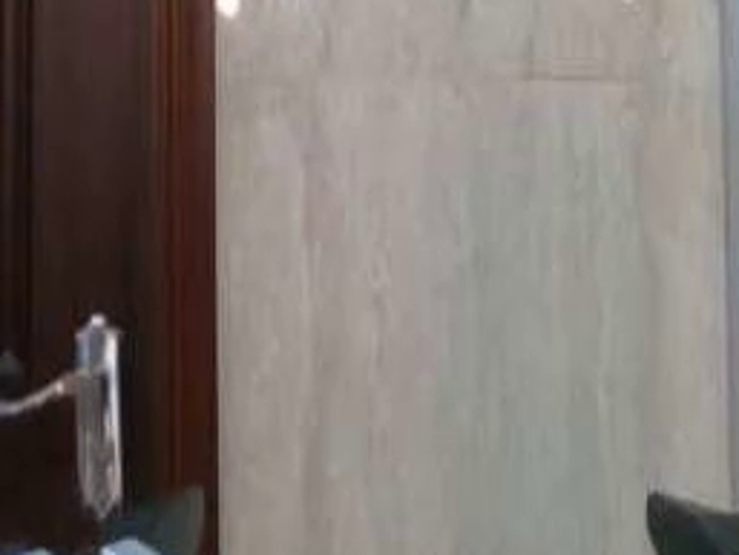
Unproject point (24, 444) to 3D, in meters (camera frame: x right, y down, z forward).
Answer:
(-0.344, 0.123, 0.946)

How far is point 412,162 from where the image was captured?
897 mm

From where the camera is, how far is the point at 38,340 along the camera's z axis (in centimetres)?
94.9

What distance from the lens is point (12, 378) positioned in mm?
946

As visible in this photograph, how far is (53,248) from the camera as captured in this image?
95.0 cm

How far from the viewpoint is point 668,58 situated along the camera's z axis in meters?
0.929

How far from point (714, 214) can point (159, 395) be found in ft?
1.824

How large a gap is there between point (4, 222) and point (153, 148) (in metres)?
0.198

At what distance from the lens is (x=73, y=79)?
37.50 inches

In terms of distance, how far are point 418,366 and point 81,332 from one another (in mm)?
342

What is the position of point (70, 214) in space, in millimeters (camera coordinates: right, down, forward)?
(-303, -50, 952)

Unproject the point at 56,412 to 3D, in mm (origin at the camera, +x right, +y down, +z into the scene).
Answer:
(-314, 100, 949)

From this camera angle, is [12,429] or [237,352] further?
[12,429]

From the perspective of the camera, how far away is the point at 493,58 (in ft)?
2.979

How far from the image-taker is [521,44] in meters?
0.912

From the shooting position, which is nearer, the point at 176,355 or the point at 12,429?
the point at 176,355

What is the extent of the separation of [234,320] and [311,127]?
0.506 feet

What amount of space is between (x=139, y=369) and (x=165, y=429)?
0.374 feet

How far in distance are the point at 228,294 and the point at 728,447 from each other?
0.501 metres

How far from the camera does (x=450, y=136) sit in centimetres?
90.2
